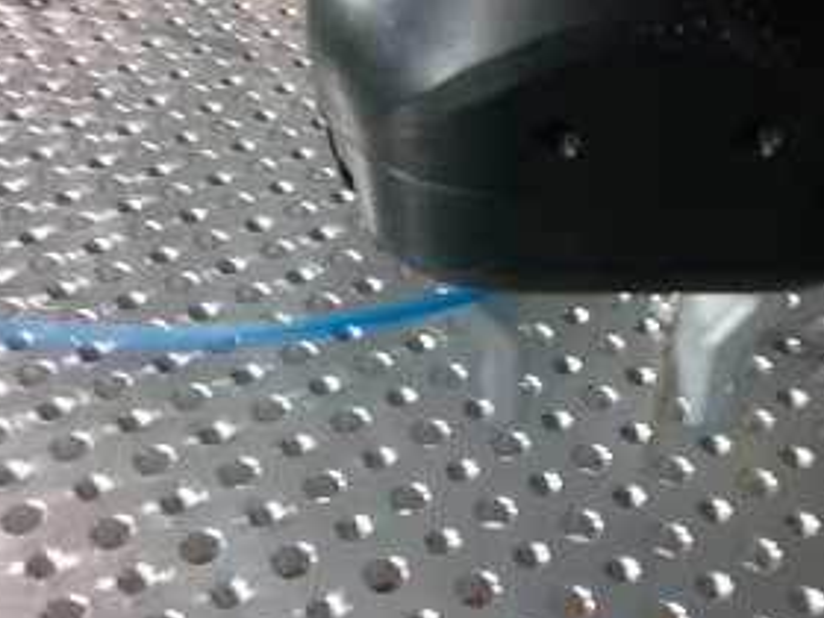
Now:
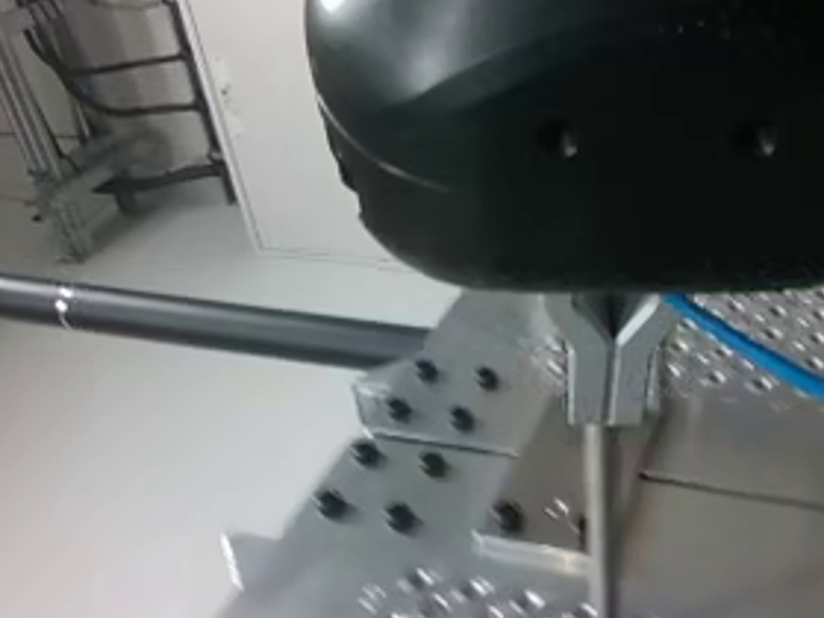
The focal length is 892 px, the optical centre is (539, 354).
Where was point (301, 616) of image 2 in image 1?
out of view
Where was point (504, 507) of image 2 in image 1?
out of view
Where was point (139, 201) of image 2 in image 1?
out of view
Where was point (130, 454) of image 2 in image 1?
out of view
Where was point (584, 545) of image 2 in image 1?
out of view
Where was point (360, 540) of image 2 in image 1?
out of view
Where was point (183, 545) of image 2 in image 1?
out of view
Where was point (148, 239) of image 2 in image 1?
out of view
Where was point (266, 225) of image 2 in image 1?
out of view
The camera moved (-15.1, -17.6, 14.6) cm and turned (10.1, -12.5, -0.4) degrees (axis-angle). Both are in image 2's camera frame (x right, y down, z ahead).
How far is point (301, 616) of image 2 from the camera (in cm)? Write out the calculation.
In image 1: out of view, so can't triangulate
Depth by eye ≈ 30.4 cm
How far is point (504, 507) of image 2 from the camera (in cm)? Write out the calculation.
In image 1: out of view, so can't triangulate
Depth by eye ≈ 32.7 cm
